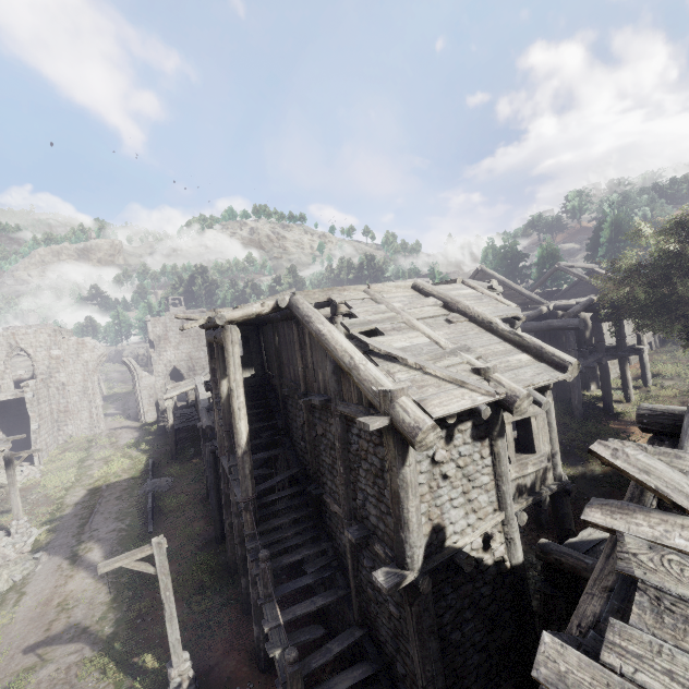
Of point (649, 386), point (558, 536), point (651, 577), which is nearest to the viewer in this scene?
point (651, 577)

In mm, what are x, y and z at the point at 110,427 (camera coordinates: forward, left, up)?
(34845, 23316, -8346)

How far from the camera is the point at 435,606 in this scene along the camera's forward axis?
6.73 metres

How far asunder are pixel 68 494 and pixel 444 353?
2681 centimetres

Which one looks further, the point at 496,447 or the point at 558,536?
the point at 558,536

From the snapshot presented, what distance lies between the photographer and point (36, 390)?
95.1ft

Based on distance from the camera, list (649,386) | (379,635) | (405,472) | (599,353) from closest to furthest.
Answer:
(405,472) < (379,635) < (599,353) < (649,386)

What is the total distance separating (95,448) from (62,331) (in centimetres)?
1237

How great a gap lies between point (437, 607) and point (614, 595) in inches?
155

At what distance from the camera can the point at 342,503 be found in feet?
28.9

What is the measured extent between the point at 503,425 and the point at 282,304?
22.4ft

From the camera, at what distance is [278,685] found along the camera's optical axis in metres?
7.93

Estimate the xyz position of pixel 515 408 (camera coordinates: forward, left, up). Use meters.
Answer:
(7.09, -3.47, -1.30)

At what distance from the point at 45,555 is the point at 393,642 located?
708 inches

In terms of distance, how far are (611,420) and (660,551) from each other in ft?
58.7

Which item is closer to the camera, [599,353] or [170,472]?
[599,353]

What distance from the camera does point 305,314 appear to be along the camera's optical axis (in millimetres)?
9942

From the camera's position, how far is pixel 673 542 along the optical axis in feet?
10.7

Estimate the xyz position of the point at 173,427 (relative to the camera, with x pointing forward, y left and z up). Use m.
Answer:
(26.80, 13.09, -6.42)

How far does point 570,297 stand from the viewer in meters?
32.5

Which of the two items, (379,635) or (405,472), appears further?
(379,635)

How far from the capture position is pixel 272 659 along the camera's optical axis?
34.7 feet

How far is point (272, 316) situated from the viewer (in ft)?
42.3
